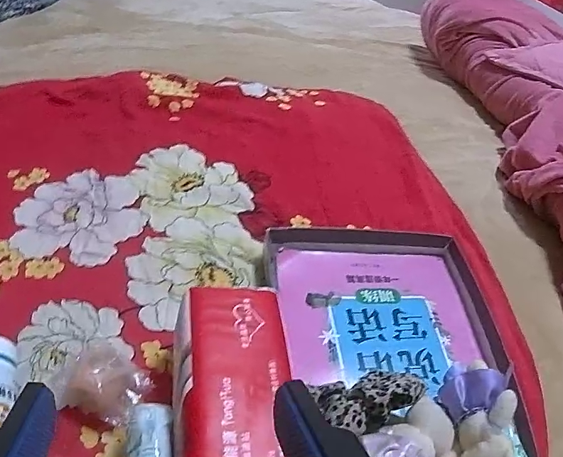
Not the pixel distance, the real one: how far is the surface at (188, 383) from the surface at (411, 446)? 162 mm.
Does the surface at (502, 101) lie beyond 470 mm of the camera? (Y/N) Y.
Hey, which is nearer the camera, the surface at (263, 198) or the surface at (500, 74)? The surface at (263, 198).
